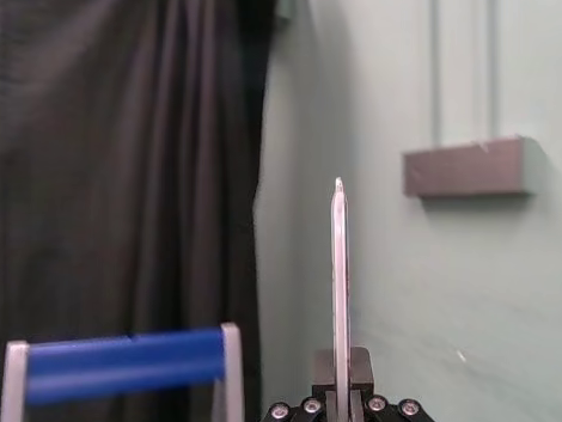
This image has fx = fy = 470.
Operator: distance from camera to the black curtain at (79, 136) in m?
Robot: 1.29 m.
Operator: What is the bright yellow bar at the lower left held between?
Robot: The bar is actually blue, not yellow, and it sits between two light-coloured uprights.
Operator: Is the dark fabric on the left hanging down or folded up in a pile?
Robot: It is hanging down in loose vertical folds.
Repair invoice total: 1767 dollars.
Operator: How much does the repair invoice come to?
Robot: 1767 dollars
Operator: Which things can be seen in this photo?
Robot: A dark curtain, a pale green wall with a brownish box on it, a blue bar between light-coloured uprights, and a gripper are in view.
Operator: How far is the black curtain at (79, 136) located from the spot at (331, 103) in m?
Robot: 0.68 m.
